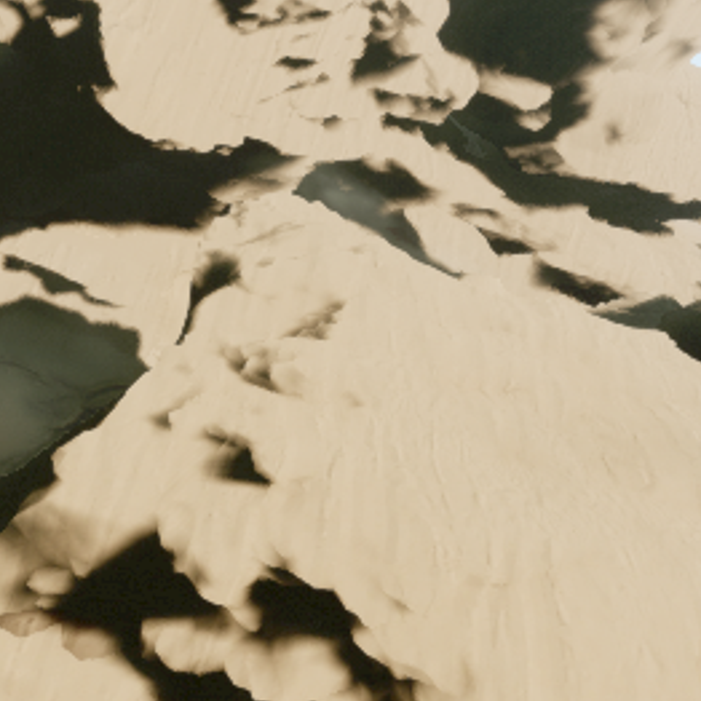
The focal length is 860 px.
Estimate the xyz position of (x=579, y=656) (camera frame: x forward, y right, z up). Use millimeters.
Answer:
(24787, 6261, -8433)

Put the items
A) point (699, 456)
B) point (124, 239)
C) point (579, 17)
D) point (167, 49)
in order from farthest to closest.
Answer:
1. point (579, 17)
2. point (124, 239)
3. point (167, 49)
4. point (699, 456)

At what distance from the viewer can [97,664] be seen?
25.8 m

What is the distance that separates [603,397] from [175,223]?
46022mm

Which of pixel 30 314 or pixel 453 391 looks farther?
pixel 30 314

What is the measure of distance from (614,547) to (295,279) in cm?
1709

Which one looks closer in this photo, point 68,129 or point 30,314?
point 68,129

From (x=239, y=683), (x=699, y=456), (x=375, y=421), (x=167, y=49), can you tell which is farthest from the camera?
(x=167, y=49)

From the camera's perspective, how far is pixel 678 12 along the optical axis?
260 ft

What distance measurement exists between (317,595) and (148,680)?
5620 mm

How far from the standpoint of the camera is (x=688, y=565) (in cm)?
2825

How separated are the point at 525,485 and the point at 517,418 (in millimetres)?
3583

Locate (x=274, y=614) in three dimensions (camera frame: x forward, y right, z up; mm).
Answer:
(25602, -2333, -7684)

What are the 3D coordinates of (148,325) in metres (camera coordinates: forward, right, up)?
(64.58, -15.61, 2.08)

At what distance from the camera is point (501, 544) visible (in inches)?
1052

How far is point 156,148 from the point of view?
53921 mm

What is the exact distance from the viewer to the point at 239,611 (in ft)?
83.9

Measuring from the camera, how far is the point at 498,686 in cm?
2384

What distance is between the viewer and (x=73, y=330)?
6115cm

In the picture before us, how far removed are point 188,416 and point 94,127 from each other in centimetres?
2977

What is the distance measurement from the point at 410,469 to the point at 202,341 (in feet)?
34.9

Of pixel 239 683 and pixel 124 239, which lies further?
pixel 124 239

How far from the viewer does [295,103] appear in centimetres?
6429
